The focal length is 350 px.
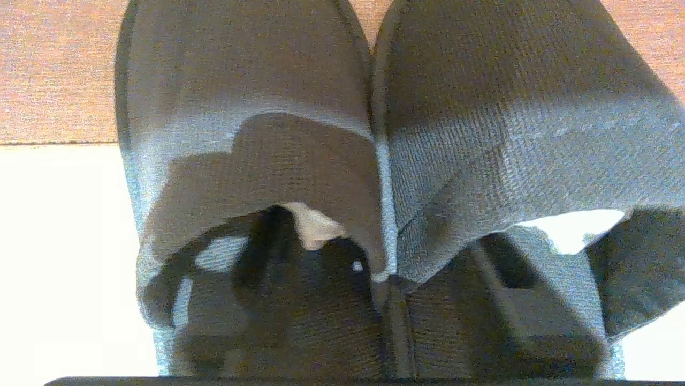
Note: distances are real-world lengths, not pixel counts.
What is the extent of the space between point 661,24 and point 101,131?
27.3 cm

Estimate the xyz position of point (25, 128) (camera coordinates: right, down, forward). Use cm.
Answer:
(-13.4, -2.7, 14.4)

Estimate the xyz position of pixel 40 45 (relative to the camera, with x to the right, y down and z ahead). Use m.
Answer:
(-0.132, -0.065, 0.150)

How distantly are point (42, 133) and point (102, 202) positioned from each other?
4.3cm

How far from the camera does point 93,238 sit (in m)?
0.136

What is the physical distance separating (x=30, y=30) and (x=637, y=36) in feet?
0.941

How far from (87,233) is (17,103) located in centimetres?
6.6

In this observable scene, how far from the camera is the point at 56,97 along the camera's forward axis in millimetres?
147

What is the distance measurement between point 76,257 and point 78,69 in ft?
0.267

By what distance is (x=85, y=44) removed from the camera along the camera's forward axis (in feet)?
0.493

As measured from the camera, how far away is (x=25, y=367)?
0.130 m

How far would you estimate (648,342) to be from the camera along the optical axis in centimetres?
14.8

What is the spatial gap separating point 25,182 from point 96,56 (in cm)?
6.0

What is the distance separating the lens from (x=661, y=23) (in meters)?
0.173

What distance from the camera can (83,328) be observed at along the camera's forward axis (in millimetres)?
133

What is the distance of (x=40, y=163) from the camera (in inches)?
5.44

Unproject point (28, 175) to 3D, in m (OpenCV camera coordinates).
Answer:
(-0.126, -0.007, 0.137)

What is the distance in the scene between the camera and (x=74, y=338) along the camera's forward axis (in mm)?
132
